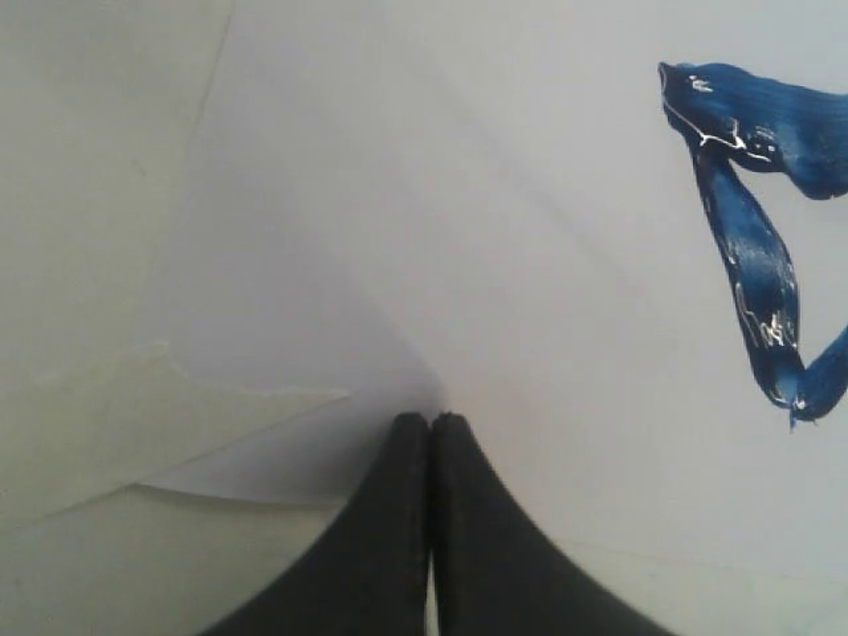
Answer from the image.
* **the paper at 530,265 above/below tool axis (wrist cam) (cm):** up 2.5
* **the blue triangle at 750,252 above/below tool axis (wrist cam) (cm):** up 1.9
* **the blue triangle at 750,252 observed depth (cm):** 17.7
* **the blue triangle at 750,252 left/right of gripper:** right
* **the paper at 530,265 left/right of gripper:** right
